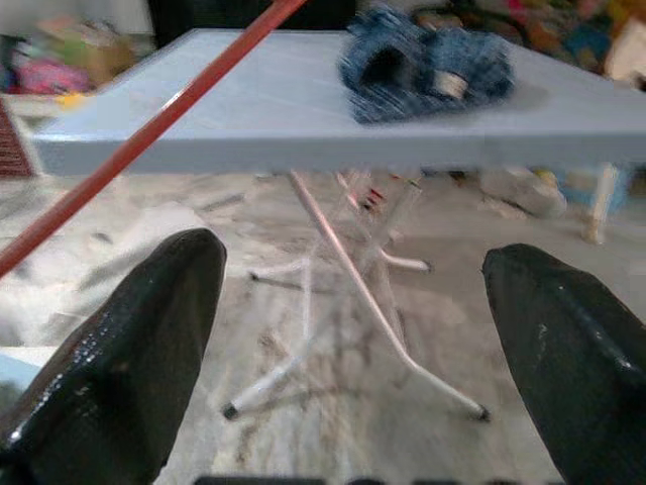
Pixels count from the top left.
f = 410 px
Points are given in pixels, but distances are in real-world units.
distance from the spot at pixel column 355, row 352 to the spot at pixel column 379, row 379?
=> about 9.9 centimetres
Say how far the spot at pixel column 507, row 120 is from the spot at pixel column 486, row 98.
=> about 4.5 centimetres
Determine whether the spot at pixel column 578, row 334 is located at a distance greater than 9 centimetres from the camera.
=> no
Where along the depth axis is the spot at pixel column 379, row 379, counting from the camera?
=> about 101.6 centimetres
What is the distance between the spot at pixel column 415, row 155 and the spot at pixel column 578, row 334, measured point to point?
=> about 37.3 centimetres
